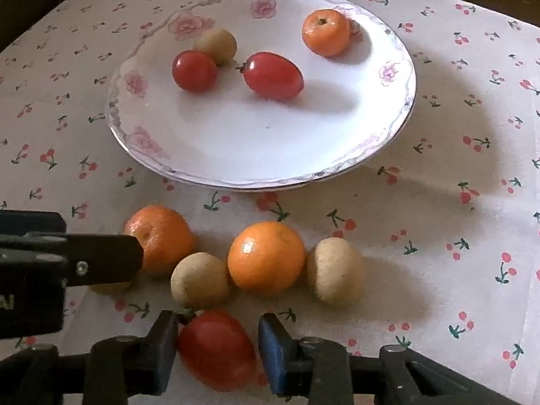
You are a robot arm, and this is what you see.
Going by the picture alone, is the white floral plate located at [222, 138] up or down from the round red tomato located at [193, 70]? One word.

down

left or right: which way does the tan round fruit located at [334, 263] go to reach the round red tomato located at [193, 70]?

left

Is the tan round fruit located at [334, 263] too broad to fit between fingers with a 10 millimeters opening? True or false?

true

As the frame is displayed, does the round red tomato located at [193, 70] sit down or up from the tan round fruit located at [334, 263]?

up

Which way along the image's horizontal axis does the white floral plate located at [222, 138] need to go to meet the tan round fruit located at [334, 263]? Reply with left or right.

right

